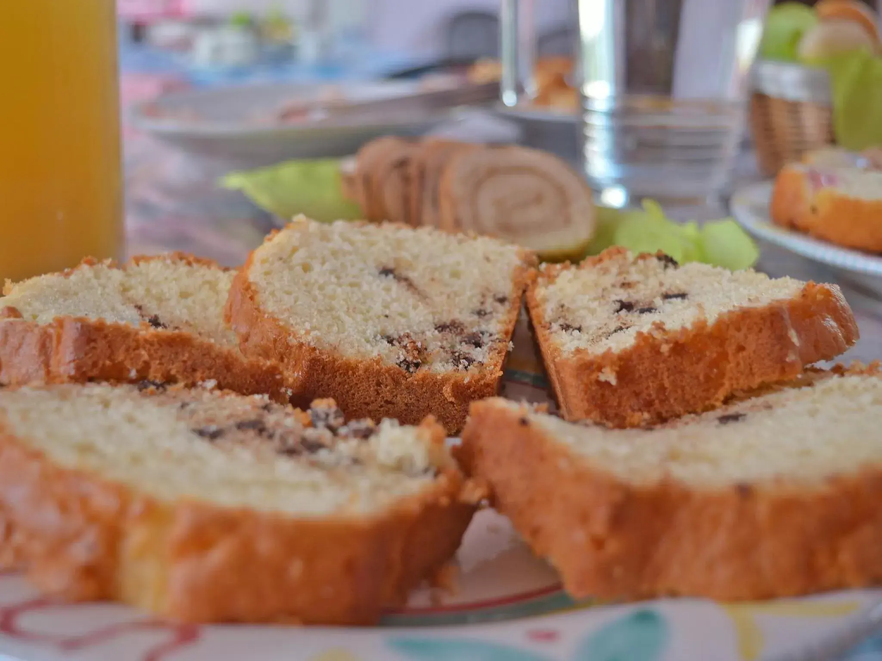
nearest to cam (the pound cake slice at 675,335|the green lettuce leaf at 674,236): The pound cake slice.
